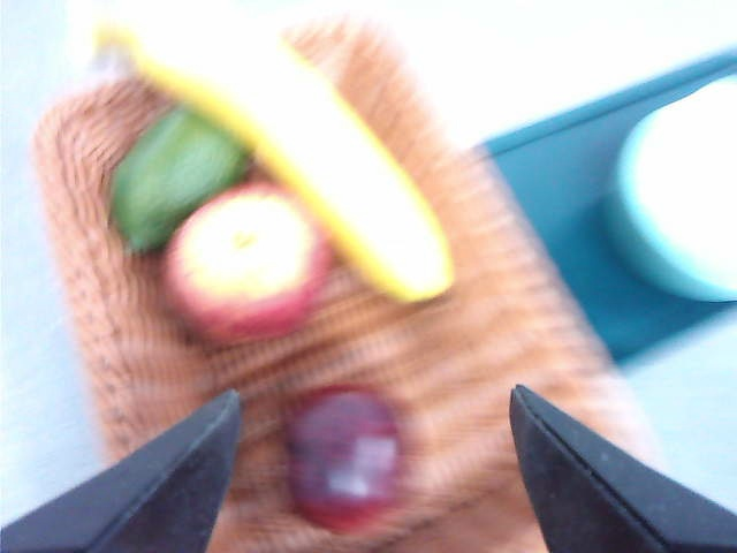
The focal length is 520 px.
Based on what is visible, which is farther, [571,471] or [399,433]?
[399,433]

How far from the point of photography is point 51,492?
25.7 centimetres

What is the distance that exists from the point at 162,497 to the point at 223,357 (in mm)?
196

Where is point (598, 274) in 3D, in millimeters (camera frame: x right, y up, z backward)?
(133, 1, -317)

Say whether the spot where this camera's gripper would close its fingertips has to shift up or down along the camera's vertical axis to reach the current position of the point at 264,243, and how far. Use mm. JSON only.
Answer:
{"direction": "up", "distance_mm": 44}

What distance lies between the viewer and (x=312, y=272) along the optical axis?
24.3cm

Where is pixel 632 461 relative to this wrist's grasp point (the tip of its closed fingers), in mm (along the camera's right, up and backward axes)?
(41, -1, 36)

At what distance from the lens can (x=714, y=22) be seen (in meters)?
0.406

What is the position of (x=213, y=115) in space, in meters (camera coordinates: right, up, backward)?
(-0.082, 0.081, -0.262)

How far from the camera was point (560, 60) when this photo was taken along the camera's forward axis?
0.382 m

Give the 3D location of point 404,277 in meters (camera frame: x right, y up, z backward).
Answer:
(0.014, 0.000, -0.267)

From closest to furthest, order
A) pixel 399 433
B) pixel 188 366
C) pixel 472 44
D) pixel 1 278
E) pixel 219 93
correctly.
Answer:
pixel 399 433, pixel 219 93, pixel 188 366, pixel 1 278, pixel 472 44

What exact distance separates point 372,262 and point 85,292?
0.434 feet

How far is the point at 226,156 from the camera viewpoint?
26.8cm

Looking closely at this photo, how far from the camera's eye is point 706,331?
310mm

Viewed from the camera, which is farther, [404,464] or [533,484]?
[404,464]

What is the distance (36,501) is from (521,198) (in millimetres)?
314

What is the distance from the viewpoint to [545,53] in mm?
384

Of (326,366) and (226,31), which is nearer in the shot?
(226,31)

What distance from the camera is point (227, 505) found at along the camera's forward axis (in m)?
0.249

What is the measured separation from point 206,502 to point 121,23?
205 millimetres

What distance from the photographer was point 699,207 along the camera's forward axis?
31.0 centimetres

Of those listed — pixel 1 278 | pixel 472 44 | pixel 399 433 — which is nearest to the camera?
pixel 399 433

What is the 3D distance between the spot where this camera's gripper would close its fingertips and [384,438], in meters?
0.102

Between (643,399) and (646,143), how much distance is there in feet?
0.476

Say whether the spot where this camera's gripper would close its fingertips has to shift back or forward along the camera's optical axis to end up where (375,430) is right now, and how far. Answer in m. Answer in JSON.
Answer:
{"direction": "forward", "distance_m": 0.093}

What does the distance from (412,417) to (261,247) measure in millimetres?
119
